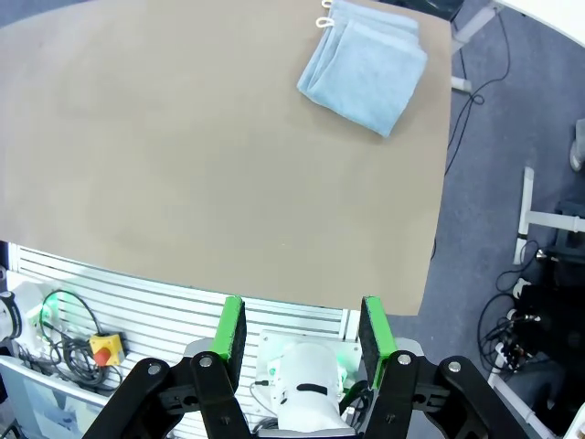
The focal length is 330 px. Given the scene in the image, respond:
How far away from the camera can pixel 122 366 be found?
2.508 ft

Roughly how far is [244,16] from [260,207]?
0.37 meters

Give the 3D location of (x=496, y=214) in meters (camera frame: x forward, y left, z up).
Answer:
(1.432, -1.003, 0.056)

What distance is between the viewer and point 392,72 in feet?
1.68

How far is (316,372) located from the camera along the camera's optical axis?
0.62 meters

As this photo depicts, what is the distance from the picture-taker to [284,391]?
1.897ft

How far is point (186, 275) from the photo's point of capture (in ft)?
1.94

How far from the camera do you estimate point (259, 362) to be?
0.74 m

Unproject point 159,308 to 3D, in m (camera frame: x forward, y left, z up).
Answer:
(0.744, 0.327, -0.201)

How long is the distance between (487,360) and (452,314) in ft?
1.35

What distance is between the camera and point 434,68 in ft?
1.79

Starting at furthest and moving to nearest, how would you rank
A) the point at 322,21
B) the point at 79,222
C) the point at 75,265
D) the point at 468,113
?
the point at 468,113 → the point at 75,265 → the point at 79,222 → the point at 322,21

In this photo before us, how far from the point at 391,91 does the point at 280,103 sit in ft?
0.64

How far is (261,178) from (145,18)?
0.43m

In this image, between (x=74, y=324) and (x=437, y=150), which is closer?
(x=437, y=150)

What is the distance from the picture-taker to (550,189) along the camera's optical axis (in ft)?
4.63

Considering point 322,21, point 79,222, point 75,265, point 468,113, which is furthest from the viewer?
point 468,113

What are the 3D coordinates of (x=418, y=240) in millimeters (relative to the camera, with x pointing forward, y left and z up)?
(577, -226, -26)

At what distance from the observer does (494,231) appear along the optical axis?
144.1 cm

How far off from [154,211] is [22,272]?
602mm

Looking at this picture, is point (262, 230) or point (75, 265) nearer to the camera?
point (262, 230)

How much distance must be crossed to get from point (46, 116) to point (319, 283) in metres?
0.70

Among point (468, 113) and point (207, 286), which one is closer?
point (207, 286)
